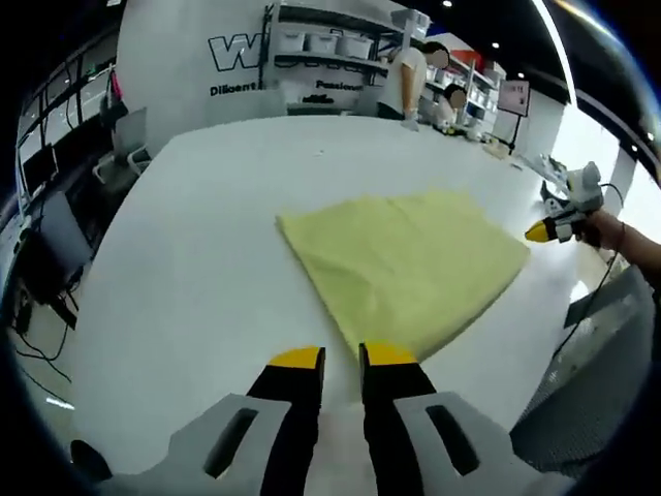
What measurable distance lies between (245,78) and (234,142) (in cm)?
210.2

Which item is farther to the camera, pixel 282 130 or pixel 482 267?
pixel 282 130

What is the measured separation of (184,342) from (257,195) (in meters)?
0.24

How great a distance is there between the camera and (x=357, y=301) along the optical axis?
0.19 metres

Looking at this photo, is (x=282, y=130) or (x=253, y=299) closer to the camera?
(x=253, y=299)

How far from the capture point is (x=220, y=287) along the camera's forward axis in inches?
7.34

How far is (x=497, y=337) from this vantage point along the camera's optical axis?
0.539 ft

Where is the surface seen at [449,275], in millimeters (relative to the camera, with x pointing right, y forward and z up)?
(130, 224, -31)

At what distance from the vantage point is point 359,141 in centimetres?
61.0

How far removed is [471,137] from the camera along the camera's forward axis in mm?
1214

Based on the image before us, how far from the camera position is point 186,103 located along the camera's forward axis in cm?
154.7

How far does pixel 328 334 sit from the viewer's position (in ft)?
0.54

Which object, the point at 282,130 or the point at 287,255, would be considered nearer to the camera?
the point at 287,255

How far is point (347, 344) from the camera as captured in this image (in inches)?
6.24

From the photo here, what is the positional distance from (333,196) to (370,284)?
16.9 centimetres

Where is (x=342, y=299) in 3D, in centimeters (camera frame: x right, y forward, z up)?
(0.6, 18.9, -4.5)

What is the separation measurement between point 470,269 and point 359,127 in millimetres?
757
